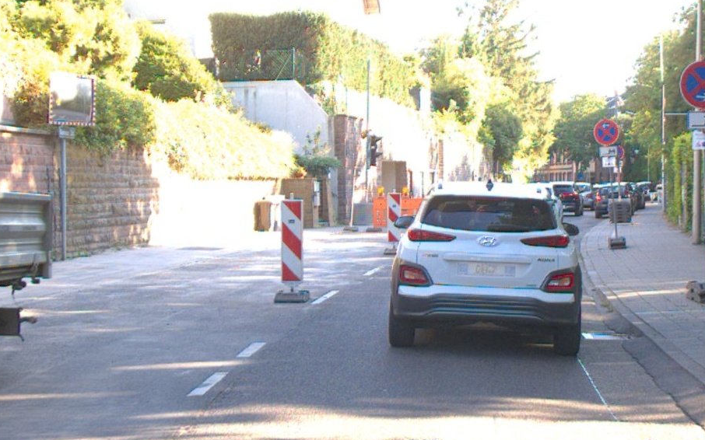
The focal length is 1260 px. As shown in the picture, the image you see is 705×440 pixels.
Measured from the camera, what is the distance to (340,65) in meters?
49.4

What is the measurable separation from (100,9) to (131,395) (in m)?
30.1

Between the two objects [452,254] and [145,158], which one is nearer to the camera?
[452,254]

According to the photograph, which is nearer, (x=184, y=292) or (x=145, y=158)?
(x=184, y=292)

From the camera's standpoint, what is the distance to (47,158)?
23.8 m

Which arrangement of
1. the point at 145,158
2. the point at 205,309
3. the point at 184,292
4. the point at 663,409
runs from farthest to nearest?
the point at 145,158, the point at 184,292, the point at 205,309, the point at 663,409

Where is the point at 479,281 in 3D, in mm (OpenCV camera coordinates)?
(1102, 512, 10862)

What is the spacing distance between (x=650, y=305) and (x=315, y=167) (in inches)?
1147

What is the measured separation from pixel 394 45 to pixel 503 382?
57.6 m

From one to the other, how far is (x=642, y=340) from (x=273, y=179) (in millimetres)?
28908

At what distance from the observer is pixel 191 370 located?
34.0ft

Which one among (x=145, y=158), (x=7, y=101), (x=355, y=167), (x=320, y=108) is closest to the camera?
(x=7, y=101)

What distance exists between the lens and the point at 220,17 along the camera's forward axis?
48.1 meters

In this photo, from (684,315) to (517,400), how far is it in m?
5.72

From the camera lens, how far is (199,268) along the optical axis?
23.0 meters

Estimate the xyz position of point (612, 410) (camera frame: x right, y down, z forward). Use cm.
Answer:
(185, 129, 893)

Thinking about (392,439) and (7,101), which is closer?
(392,439)

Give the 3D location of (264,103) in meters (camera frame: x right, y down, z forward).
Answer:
(-3.27, -4.13, 46.93)

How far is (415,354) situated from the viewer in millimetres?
11425

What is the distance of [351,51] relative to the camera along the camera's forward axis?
50883 mm

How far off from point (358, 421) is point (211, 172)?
2558 cm

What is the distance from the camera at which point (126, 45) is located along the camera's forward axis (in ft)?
125

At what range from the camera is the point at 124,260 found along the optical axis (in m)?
24.8
